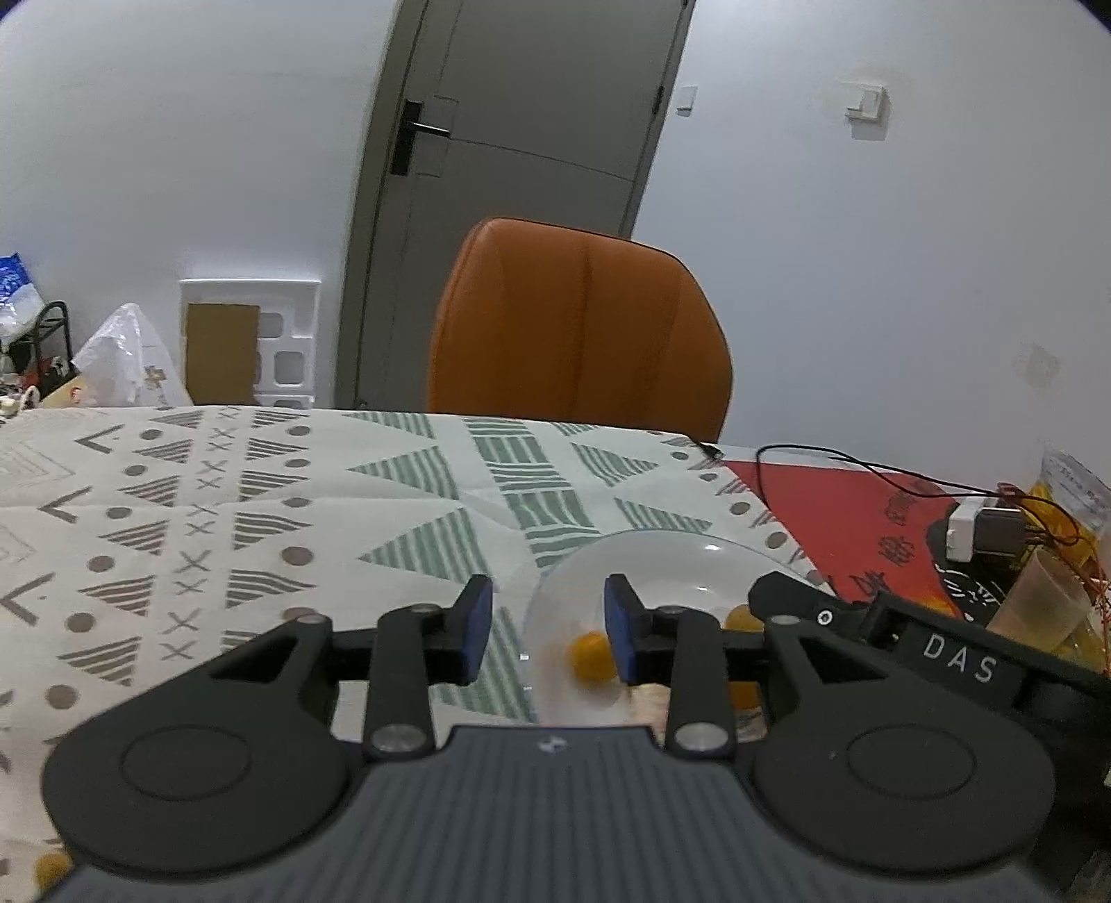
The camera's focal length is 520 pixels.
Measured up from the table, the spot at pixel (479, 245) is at 110 millimetres.
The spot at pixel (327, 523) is 0 millimetres above the table.
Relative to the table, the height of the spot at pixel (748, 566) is 34 millimetres.
